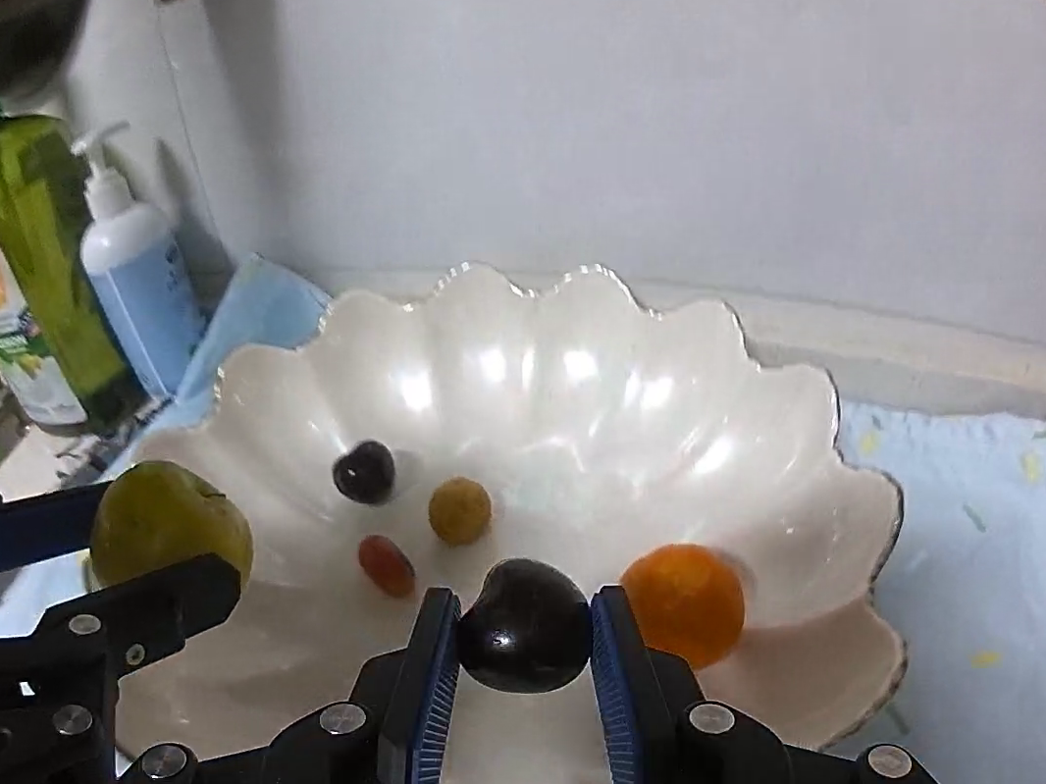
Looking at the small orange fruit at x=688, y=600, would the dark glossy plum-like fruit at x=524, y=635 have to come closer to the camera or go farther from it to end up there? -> Farther
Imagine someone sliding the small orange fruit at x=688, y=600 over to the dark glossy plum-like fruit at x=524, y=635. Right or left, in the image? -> Left
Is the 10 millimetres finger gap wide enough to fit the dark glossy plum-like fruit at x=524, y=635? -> No
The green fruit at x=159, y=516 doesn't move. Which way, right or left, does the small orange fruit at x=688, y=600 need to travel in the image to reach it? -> Left
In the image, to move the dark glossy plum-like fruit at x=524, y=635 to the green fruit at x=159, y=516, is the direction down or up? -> Up
